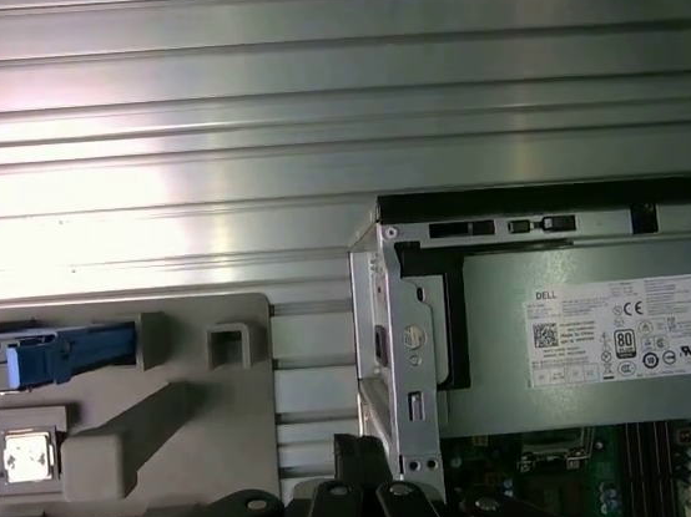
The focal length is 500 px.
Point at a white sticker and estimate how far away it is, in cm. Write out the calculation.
Position in the image: (599, 338)
Endpoints: (612, 280), (620, 380)
Size in the image = sqrt((620 - 612)^2 + (380 - 280)^2) = 100 px
Physical size: about 4.3 cm
Distance = focal length * physical size / size in the image = 500 * 4.3 / 100 = 21.5 cm
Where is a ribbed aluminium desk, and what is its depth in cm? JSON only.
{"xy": [299, 113], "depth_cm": 37.2}
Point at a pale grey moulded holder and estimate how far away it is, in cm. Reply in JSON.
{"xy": [112, 450], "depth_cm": 21.6}
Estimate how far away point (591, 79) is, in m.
0.377
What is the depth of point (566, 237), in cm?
20.1
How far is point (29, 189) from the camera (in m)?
0.366
